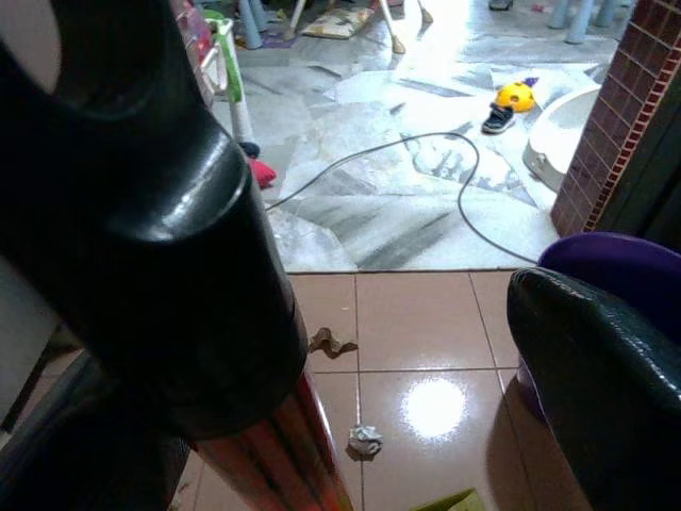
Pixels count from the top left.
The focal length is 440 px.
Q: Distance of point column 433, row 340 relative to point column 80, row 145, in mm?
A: Looks like 955 mm.
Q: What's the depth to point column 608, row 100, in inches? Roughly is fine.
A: I'd estimate 38 in.
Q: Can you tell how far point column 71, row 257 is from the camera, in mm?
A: About 67 mm.
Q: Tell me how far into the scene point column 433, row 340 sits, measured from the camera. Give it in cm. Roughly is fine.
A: It's 96 cm away.
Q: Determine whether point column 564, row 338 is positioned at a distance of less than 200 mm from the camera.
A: Yes.
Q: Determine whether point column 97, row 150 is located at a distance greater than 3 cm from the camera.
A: Yes.
